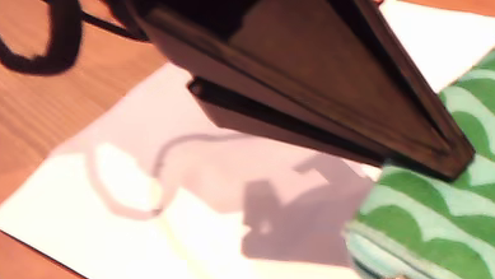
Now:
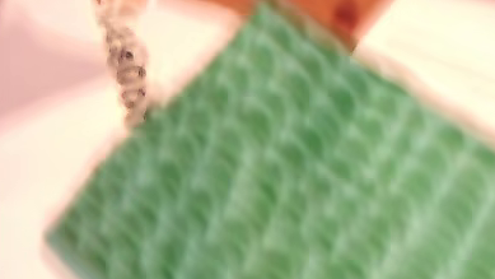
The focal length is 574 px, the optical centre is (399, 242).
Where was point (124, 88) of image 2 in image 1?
hidden
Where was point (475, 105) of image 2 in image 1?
out of view
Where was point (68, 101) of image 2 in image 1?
hidden
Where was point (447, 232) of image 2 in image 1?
out of view
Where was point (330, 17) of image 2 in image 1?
out of view
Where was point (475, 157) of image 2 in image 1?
out of view
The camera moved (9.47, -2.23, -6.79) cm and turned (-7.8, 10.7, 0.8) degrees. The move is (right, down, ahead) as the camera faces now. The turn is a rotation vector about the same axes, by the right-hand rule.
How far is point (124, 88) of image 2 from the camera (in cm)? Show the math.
In image 1: hidden, so can't triangulate
Estimated depth ≈ 33.1 cm
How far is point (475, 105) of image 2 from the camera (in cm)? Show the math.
In image 1: out of view, so can't triangulate
Estimated depth ≈ 31.6 cm
